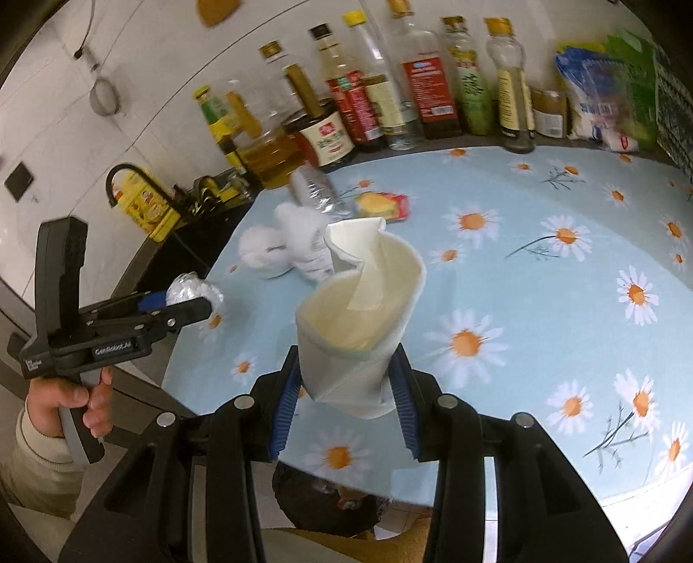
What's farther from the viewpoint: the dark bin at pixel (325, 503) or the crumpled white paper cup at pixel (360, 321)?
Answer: dark bin
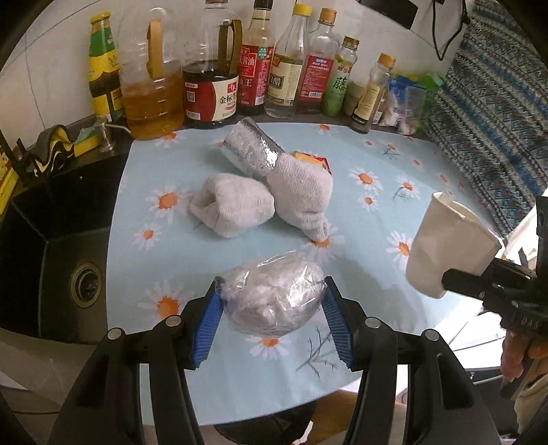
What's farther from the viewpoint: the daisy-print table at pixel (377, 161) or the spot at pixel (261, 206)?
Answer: daisy-print table at pixel (377, 161)
